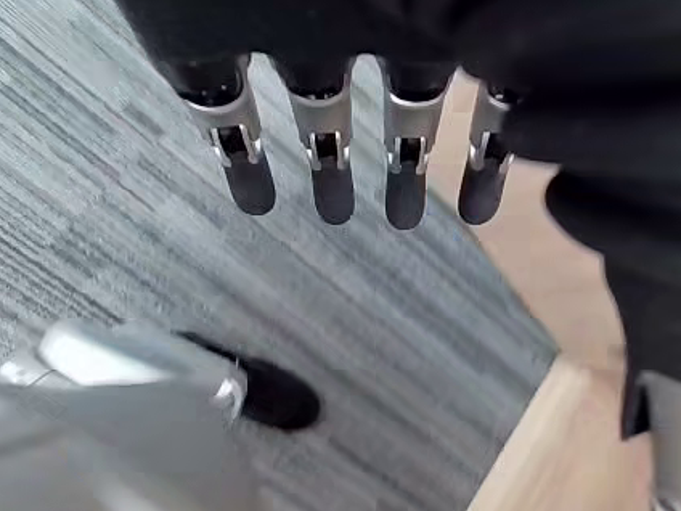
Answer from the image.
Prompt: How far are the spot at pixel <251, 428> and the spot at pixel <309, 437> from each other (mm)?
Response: Just about 69 mm.

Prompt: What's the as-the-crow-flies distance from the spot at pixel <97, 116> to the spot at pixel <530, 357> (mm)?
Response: That's roughly 615 mm.

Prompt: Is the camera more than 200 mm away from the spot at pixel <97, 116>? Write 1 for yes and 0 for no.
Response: 1

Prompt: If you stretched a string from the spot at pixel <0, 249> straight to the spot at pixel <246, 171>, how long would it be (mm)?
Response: Close to 480 mm.

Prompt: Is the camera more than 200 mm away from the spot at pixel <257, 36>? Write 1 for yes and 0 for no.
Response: 0

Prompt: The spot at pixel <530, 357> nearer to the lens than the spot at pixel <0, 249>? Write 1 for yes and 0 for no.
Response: 0

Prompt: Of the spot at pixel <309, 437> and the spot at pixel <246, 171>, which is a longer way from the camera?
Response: The farther one is the spot at pixel <309, 437>.

